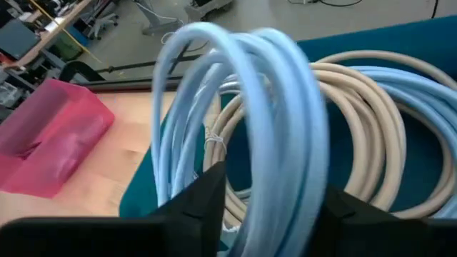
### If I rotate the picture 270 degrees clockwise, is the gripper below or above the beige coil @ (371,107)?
Below.

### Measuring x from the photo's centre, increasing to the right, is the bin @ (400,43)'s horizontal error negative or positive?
Positive.

